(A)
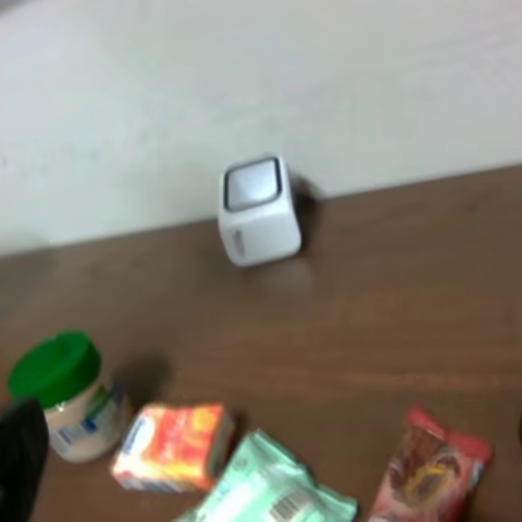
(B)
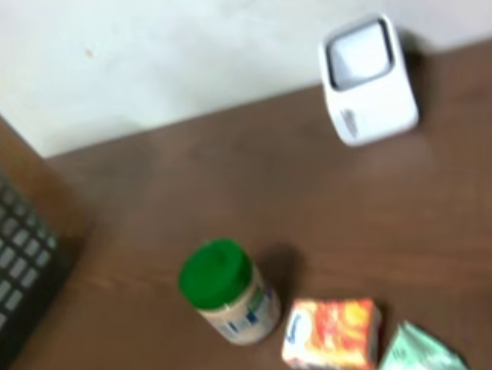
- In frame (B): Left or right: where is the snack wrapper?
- Right.
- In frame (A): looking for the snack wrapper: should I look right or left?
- Left.
